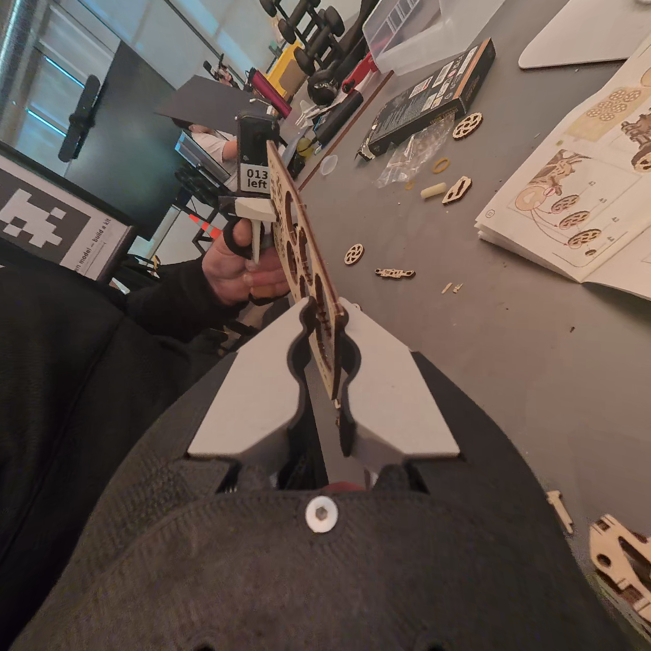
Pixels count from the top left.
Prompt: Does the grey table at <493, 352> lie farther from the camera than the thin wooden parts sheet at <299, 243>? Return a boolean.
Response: True

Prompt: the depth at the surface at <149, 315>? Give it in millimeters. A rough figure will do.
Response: 385 millimetres.

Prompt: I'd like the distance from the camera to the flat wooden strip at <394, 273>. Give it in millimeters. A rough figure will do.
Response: 292 millimetres.

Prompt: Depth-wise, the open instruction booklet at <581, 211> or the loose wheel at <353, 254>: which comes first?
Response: The open instruction booklet.

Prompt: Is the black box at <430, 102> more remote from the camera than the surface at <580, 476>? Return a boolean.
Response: True

